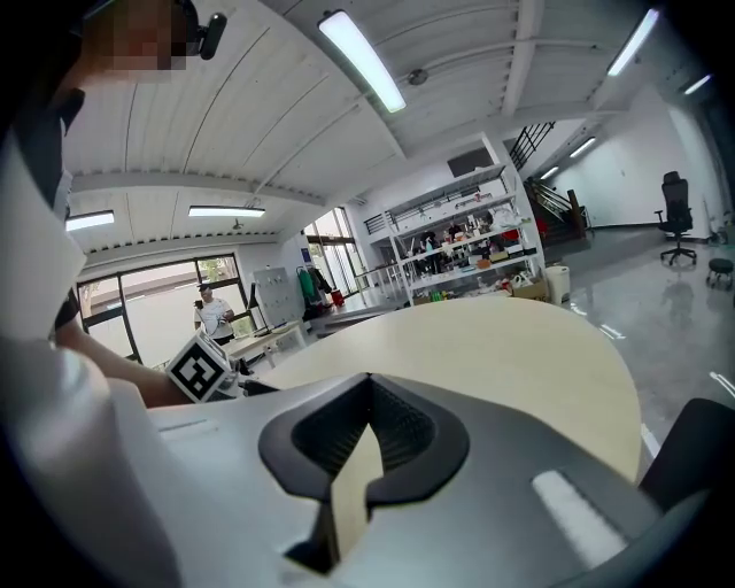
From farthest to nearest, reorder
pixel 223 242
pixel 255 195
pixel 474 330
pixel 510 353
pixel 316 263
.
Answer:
pixel 316 263 > pixel 223 242 > pixel 255 195 > pixel 474 330 > pixel 510 353

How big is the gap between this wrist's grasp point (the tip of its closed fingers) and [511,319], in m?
0.53

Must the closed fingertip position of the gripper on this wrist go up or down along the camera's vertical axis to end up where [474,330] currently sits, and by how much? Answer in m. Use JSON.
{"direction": "down", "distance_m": 0.070}

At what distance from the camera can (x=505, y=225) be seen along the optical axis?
1.78m

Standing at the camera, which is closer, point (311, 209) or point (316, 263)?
point (311, 209)

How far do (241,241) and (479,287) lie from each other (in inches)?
191.09

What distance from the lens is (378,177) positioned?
9.213 ft

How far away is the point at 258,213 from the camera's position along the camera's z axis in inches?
91.06

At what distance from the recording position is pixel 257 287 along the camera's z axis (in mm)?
3179

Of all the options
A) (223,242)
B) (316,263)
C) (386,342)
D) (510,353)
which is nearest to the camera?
(510,353)

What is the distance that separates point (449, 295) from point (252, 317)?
4.19m

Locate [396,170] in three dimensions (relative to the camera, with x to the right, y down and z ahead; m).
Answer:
(0.425, -2.144, 2.723)

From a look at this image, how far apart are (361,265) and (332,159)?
3.79 m

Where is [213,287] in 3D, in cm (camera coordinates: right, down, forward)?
(-340.6, -4.3, 289.0)

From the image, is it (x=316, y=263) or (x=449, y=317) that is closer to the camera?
(x=449, y=317)

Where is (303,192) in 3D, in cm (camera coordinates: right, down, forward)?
(-129.5, -182.1, 284.3)

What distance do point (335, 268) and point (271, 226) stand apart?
235.7cm

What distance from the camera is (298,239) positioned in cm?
487.8

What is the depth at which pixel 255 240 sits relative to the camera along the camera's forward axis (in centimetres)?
360.6

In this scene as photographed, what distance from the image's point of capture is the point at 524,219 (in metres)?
1.66

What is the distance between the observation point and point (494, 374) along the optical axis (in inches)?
10.80

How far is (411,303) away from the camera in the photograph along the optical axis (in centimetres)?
250.0

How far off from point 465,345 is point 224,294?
4.42 metres

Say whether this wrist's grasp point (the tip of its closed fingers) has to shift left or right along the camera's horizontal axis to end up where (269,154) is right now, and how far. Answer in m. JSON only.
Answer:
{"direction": "left", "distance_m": 1.293}

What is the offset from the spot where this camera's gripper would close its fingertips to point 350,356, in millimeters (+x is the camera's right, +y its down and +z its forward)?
(-73, 187, 484)

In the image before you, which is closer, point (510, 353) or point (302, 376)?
point (510, 353)

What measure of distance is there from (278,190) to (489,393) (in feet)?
10.91
